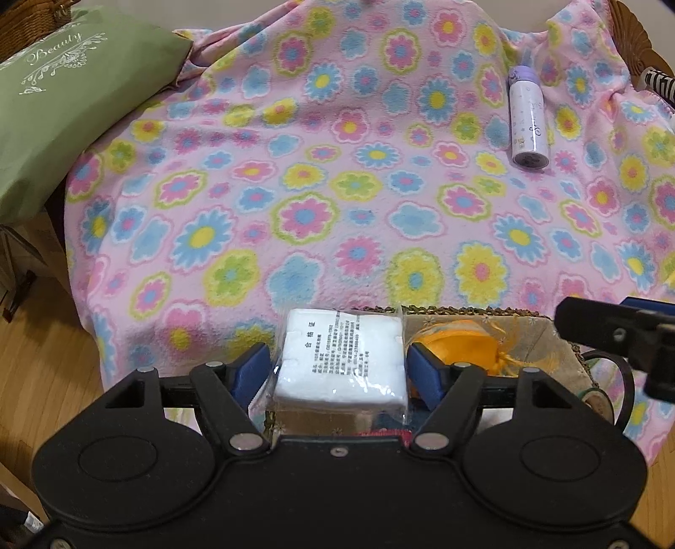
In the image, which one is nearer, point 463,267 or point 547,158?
point 463,267

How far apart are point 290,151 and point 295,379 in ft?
1.21

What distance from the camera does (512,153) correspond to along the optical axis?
16.47 inches

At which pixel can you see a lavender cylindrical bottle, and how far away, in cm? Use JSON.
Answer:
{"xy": [530, 123], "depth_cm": 38.3}

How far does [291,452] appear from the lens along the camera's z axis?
0.06 metres

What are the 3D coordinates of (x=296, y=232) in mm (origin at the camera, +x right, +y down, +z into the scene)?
(-42, -41, 297)

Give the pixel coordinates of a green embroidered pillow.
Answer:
[63, 106]

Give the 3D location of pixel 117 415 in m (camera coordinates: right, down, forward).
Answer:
(-0.055, 0.035, 0.057)

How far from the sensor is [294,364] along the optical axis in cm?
12.9

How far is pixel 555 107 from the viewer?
1.311 feet

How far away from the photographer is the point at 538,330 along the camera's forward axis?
0.758ft

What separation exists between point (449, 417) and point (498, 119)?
518 mm

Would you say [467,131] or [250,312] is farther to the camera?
[467,131]

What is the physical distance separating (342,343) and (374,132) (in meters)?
0.41

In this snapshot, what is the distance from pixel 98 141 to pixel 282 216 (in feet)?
1.00

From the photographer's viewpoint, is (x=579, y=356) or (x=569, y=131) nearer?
(x=579, y=356)

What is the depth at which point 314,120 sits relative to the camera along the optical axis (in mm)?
454

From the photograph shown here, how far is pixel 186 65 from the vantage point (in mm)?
427

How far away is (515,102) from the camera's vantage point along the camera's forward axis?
0.40m
